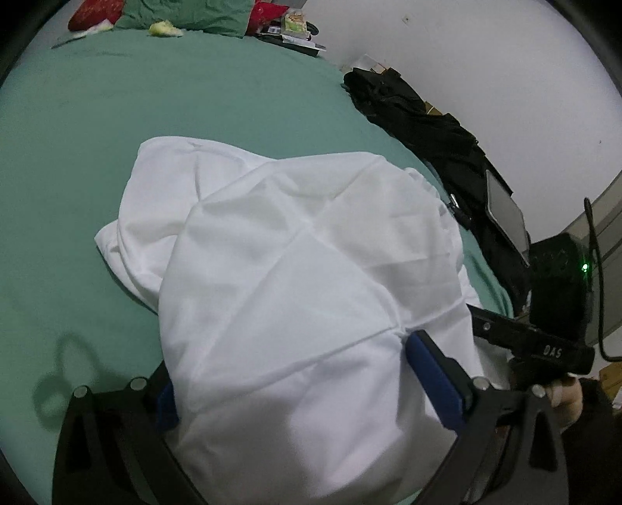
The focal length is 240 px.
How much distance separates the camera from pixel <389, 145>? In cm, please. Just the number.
46.5
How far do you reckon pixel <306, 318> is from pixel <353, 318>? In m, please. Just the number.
0.021
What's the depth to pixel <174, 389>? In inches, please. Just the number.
2.9
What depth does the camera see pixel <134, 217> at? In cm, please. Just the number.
10.8
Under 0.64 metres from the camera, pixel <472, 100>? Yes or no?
No
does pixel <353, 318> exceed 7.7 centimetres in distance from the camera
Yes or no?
Yes
